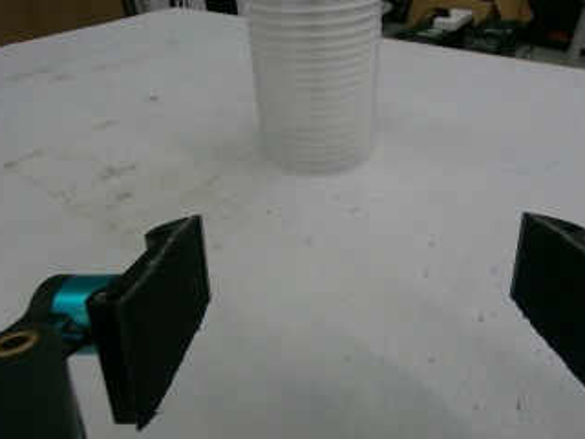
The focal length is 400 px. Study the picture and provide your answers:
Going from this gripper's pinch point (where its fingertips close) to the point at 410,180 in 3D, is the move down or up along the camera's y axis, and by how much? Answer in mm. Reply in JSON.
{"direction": "up", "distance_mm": 28}

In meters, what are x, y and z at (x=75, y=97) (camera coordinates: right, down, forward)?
(-0.183, -0.104, 0.348)

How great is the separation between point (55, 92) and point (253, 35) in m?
0.25

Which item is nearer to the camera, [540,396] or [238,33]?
[540,396]

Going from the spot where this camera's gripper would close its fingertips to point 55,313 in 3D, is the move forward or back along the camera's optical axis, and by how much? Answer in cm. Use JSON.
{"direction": "back", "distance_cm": 3.8}

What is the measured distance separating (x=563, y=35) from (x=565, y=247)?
230.1 centimetres

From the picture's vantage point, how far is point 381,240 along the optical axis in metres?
0.18

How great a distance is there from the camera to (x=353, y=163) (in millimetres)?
228

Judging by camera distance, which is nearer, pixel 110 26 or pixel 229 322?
pixel 229 322

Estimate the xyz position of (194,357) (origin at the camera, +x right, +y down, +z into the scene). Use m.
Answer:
(-0.034, 0.048, 0.140)

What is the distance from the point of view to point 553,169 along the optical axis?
8.41 inches

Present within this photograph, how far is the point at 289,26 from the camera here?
0.603 ft

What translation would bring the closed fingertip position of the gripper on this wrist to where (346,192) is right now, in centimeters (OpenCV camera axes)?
(1.3, -2.0, 9.7)

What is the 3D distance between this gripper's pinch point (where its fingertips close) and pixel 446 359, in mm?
57

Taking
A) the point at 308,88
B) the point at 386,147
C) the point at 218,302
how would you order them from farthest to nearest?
1. the point at 386,147
2. the point at 308,88
3. the point at 218,302

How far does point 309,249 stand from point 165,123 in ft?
0.57

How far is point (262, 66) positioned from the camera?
0.21 metres

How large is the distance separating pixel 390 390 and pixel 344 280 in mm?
48

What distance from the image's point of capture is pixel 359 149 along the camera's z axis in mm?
227

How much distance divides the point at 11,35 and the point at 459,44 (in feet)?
5.53

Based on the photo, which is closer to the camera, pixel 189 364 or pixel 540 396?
pixel 540 396

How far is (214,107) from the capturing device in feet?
1.02

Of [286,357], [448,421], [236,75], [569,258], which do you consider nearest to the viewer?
[569,258]

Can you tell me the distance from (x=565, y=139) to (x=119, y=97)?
0.34 meters

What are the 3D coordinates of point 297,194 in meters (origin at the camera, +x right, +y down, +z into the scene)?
(0.003, -0.013, 0.211)

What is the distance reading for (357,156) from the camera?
9.00 inches

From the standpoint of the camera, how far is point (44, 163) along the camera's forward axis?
261 millimetres
